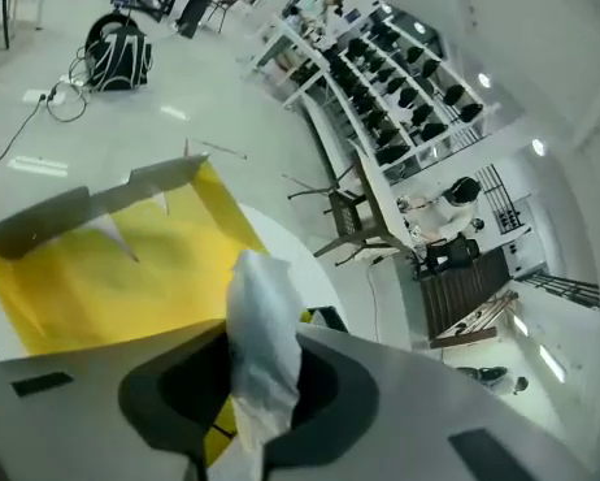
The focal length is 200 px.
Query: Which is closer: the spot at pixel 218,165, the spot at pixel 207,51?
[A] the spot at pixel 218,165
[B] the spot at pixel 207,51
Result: [A]
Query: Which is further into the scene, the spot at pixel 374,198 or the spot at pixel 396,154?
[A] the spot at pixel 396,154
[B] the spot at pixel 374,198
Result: [A]
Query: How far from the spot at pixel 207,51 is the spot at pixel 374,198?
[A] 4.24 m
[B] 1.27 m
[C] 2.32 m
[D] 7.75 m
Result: [C]
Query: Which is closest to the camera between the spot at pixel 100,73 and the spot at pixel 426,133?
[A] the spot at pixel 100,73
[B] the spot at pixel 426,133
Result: [A]
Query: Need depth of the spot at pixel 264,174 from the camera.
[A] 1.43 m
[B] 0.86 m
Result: [A]
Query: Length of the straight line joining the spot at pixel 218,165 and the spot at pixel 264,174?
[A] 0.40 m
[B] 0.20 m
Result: [A]
